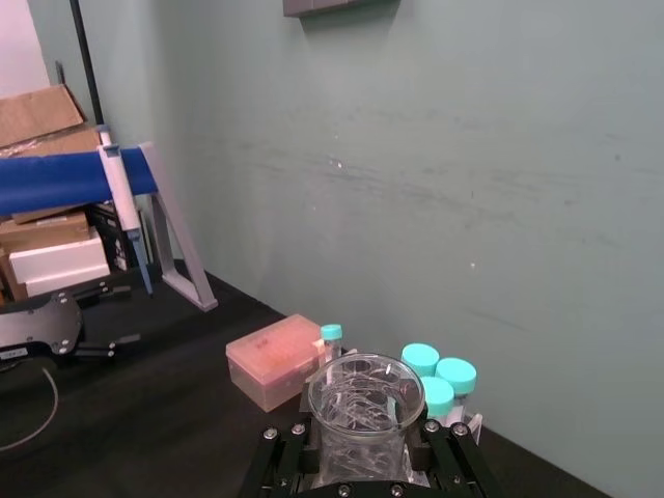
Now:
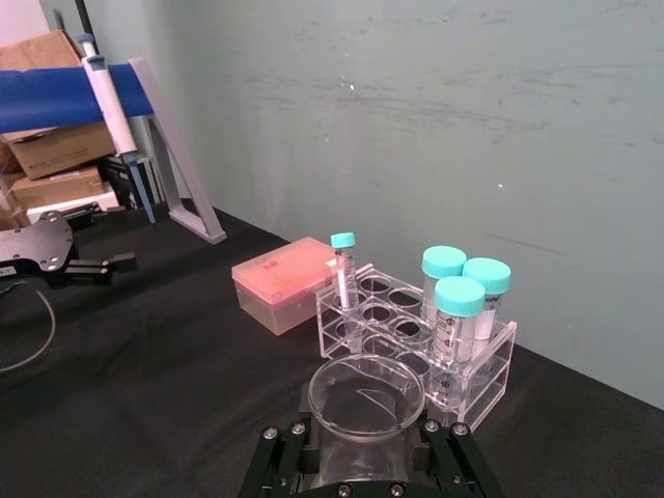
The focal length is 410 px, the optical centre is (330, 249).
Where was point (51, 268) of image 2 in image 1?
[62, 351]
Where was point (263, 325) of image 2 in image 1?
[252, 400]
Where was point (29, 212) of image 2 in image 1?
[12, 256]
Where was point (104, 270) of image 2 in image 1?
[111, 353]
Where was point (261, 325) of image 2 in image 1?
[251, 400]
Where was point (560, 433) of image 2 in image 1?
out of view
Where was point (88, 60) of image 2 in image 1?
[104, 148]
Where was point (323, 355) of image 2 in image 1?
hidden
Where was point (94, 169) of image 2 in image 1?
[82, 215]
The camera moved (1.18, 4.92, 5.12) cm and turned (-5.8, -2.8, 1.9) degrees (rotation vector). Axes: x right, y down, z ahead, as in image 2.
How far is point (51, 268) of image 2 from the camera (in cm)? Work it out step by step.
Same point in image 1: (62, 351)
Lens distortion: small
Without the rotation = (62, 351) rotated by (5.8, 2.8, -1.9) degrees = (97, 314)
Shift in x = 97 - 51 = 46 px
Pixels from centre = 97 - 330 = -233 px
Depth = (focal length × move right - pixels from centre × move ahead) / shift = (410 × 1.18 - (-233) × 5.12) / 46 = (483.8 - (-1192.96)) / 46 = 1676.76 / 46 = 36.5 cm
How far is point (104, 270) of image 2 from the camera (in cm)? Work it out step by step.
Same point in image 1: (111, 353)
Lens distortion: small
Without the rotation = (111, 353) rotated by (5.8, 2.8, -1.9) degrees = (143, 314)
Shift in y = 314 - 270 = 44 px
Pixels from centre = 314 - 249 = 65 px
Depth = (focal length × move down - pixels from centre × move ahead) / shift = (410 × 4.92 - 65 × 5.12) / 44 = (2017.2 - 332.8) / 44 = 1684.4 / 44 = 38.3 cm
